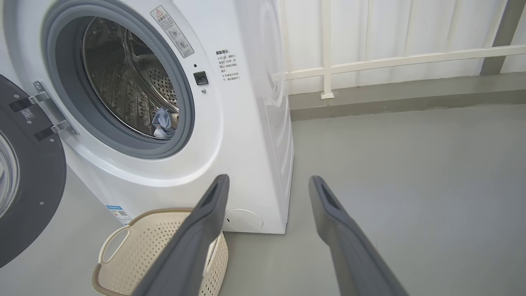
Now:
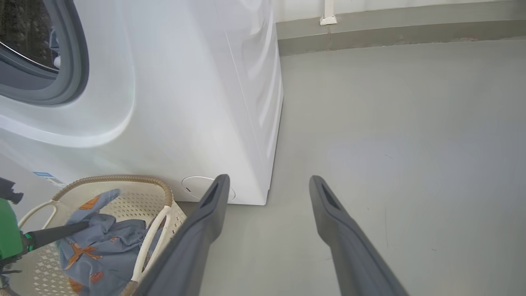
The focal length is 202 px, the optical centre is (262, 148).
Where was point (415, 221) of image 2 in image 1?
[396, 245]
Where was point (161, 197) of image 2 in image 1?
hidden
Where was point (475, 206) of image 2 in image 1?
[441, 234]
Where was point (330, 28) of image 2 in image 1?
[329, 101]
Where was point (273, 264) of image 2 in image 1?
[292, 277]
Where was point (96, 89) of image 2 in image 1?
[187, 150]
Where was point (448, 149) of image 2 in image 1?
[421, 193]
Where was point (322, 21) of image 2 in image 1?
[322, 96]
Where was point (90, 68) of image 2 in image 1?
[189, 139]
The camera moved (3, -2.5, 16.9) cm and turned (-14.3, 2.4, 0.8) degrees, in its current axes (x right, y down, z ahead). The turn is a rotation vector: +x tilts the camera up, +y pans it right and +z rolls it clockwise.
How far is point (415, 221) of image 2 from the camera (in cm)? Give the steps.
Same point in image 1: (396, 245)
Lens distortion: small
Corrected for the turn = (396, 245) rotated by (14.3, -2.4, -0.8) degrees = (375, 185)
Disparity in x = 375 - 415 = -40 px
Pixels from centre = 375 - 262 = 113 px
Depth = (focal length · move right - pixels from centre · move ahead) / disparity = (202 · 3 - 113 · 16.9) / (-40) = (606 - 1909.7) / (-40) = -1303.7 / (-40) = 32.6 cm
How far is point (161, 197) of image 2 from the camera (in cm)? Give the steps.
Same point in image 1: hidden, so can't triangulate
Estimated depth ≈ 37.6 cm
